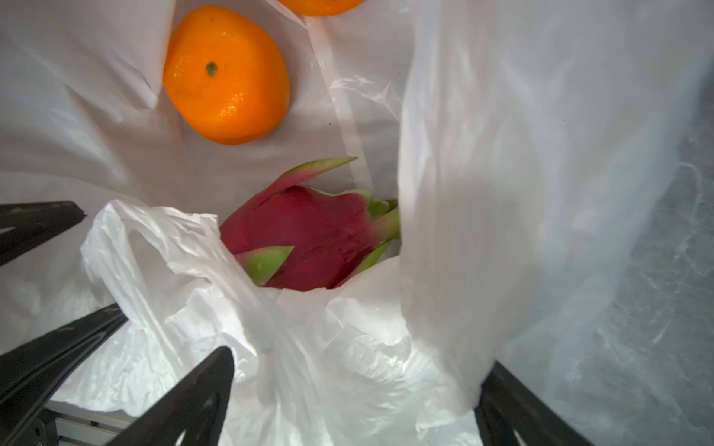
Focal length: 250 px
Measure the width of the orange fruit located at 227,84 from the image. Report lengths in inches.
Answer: 2.8 in
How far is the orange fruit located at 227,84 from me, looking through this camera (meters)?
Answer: 0.146 m
